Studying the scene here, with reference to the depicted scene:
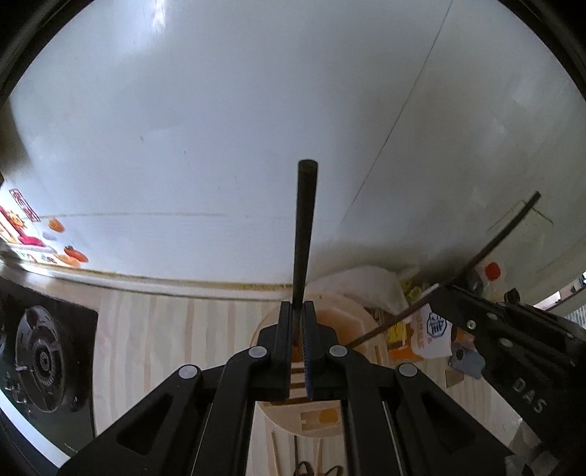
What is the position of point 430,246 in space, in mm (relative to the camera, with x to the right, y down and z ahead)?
(192, -9, 278)

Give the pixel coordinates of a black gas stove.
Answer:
(43, 358)

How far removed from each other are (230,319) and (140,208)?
9.68 inches

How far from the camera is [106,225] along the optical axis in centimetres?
19.0

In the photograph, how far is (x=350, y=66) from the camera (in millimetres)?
97

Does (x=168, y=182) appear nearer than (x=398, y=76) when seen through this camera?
No

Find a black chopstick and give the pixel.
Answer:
(305, 226)

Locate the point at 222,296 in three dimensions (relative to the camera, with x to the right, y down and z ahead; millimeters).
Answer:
(-124, 75, 357)

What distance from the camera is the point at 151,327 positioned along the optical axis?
320 mm

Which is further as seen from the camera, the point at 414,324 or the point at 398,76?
the point at 414,324

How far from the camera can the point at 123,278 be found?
0.984 ft

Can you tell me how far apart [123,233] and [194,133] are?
16.6cm

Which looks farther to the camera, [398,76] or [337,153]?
[337,153]

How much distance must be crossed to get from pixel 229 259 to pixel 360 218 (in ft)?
0.540

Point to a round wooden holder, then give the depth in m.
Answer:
[351, 311], 0.216 m

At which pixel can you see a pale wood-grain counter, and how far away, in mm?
(154, 330), 319 mm

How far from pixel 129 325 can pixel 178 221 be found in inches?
10.66

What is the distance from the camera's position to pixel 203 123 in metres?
0.124

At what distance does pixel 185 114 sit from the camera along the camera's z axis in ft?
0.377

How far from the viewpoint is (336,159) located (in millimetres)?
161

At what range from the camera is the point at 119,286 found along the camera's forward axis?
31.4 cm
